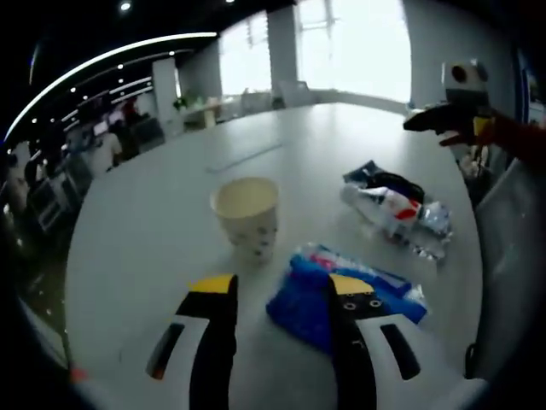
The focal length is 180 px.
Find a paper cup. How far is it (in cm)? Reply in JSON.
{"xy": [246, 218], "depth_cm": 15.3}
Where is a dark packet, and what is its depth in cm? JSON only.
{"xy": [380, 179], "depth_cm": 30.6}
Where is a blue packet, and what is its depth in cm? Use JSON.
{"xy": [303, 299], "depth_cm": 14.1}
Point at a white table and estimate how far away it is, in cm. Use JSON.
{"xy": [145, 213], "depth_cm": 29.2}
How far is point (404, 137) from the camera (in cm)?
65.9
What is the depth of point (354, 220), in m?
0.251
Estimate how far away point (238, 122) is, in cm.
96.1
